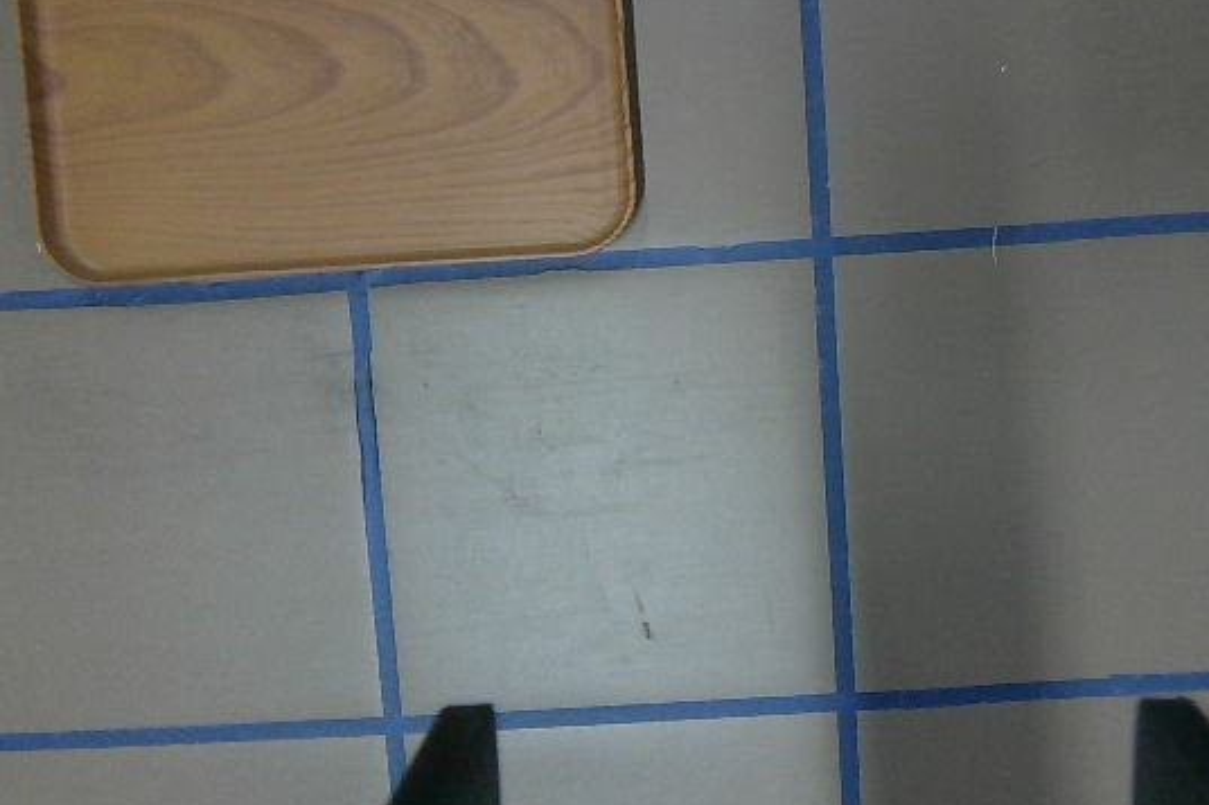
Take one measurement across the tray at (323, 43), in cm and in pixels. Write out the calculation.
Actual size ~ 30.7 cm
Opposite edges: (26, 68), (623, 27)
Apparent size = sqrt((623 - 26)**2 + (68 - 27)**2) = 598 px
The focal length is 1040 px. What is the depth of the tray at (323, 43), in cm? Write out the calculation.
Distance from the camera = focal length * actual size / apparent size = 1040 * 30.7 / 598 = 53.4 cm
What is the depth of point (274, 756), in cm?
55.8
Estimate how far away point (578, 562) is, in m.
0.548
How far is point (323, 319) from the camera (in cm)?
54.1
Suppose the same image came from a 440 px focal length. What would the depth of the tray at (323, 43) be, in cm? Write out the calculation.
Distance from the camera = focal length * actual size / apparent size = 440 * 30.7 / 598 = 22.6 cm
